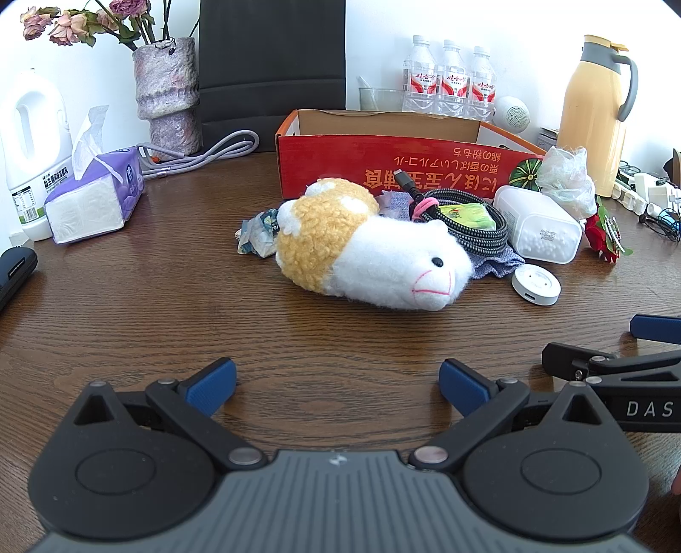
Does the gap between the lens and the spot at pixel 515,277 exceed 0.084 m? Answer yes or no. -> yes
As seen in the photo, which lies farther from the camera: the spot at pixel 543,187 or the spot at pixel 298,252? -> spot at pixel 543,187
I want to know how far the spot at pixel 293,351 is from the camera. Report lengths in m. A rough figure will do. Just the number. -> 0.17
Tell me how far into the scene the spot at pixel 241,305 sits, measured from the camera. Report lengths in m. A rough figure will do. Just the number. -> 0.20
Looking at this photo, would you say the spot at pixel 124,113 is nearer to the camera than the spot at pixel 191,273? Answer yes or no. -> no
